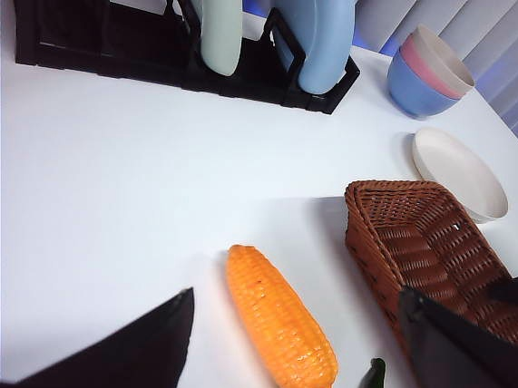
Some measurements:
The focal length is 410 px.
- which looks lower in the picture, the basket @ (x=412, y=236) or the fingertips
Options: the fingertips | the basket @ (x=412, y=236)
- the fingertips
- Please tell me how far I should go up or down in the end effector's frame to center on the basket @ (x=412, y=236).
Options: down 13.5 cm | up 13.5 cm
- down 13.5 cm
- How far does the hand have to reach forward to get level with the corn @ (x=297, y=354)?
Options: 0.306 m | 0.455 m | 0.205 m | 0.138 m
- 0.138 m
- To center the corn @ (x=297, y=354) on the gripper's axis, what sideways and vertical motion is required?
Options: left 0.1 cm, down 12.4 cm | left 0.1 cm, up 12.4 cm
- left 0.1 cm, down 12.4 cm
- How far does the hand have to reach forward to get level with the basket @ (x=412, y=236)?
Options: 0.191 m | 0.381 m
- 0.381 m
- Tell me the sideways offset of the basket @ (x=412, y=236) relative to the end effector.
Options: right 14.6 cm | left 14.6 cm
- right 14.6 cm
